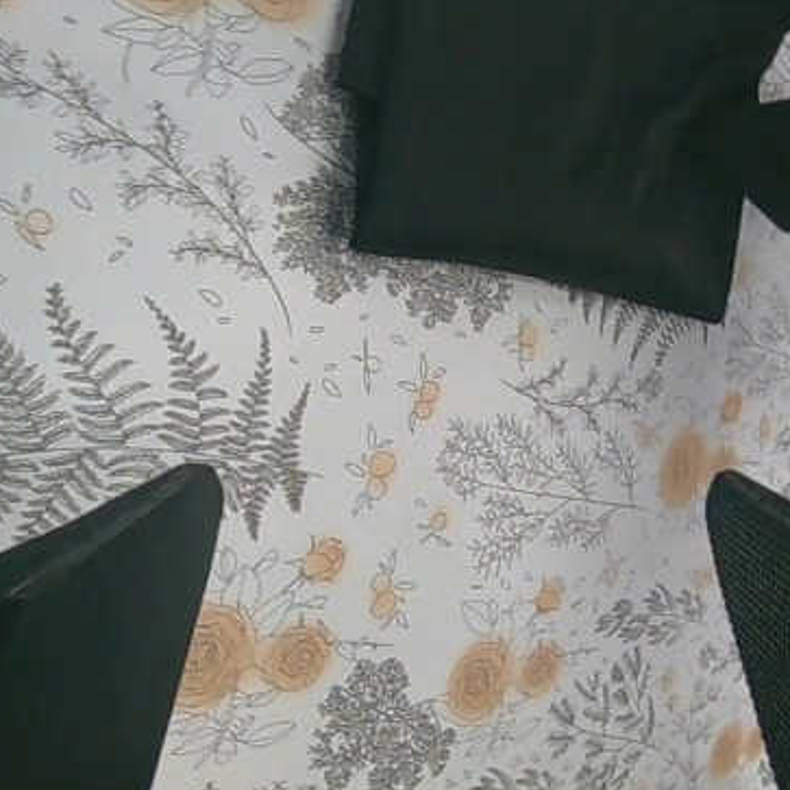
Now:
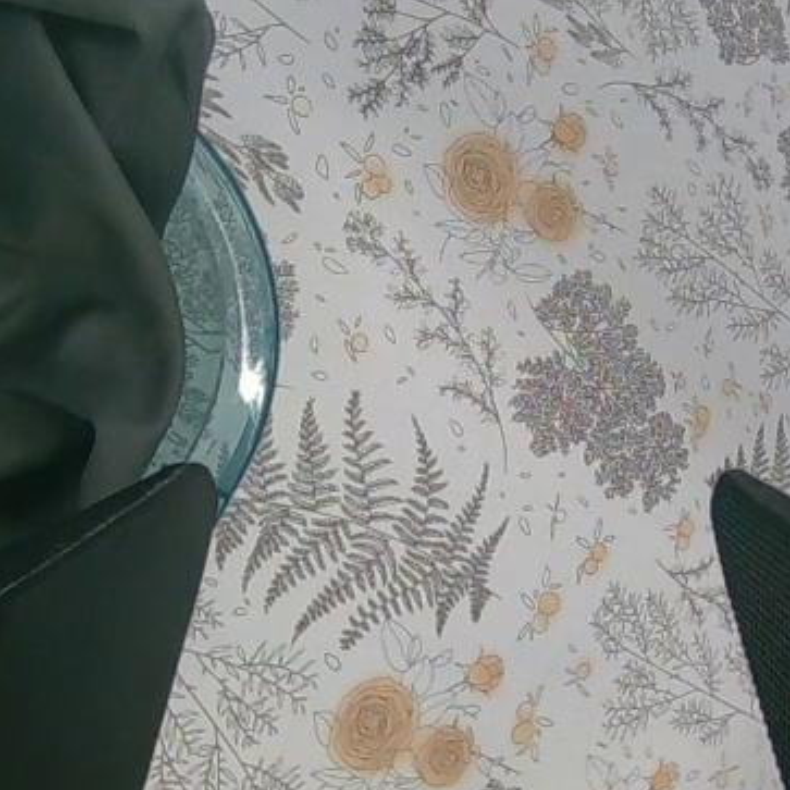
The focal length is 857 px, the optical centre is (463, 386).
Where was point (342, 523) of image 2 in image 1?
[88, 453]
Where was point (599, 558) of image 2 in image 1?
[431, 397]
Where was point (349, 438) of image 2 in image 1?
[63, 348]
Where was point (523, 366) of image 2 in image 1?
[282, 197]
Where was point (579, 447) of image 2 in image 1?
[380, 278]
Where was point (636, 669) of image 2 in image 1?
[499, 500]
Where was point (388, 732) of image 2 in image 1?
[222, 657]
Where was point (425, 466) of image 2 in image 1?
[181, 355]
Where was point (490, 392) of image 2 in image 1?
[245, 241]
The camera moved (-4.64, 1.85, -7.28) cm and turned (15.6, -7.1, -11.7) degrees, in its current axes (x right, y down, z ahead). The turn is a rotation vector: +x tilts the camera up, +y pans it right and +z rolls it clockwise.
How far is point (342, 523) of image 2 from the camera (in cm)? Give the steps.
Match in image 1: (88, 453)
Lens distortion: small
With the camera's turn undone = (88, 453) rotated by (-15.6, 7.1, 11.7) degrees = (165, 619)
Shift in x = 165 - 342 = -177 px
Pixels from centre = 165 - 463 = -298 px
Depth = (focal length * move right - pixels from centre * move ahead) / shift = (857 * (-4.64) - (-298) * (-7.28)) / (-177) = (-3976.48 - 2169.44) / (-177) = -6145.92 / (-177) = 34.7 cm
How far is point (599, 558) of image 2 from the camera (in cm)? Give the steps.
Match in image 1: (431, 397)
Lens distortion: small
With the camera's turn undone = (431, 397) rotated by (-15.6, 7.1, 11.7) degrees = (512, 640)
Shift in x = 512 - 599 = -87 px
Pixels from centre = 512 - 463 = 49 px
Depth = (focal length * move right - pixels from centre * move ahead) / shift = (857 * (-4.64) - 49 * (-7.28)) / (-87) = (-3976.48 - (-356.72)) / (-87) = -3619.76 / (-87) = 41.6 cm
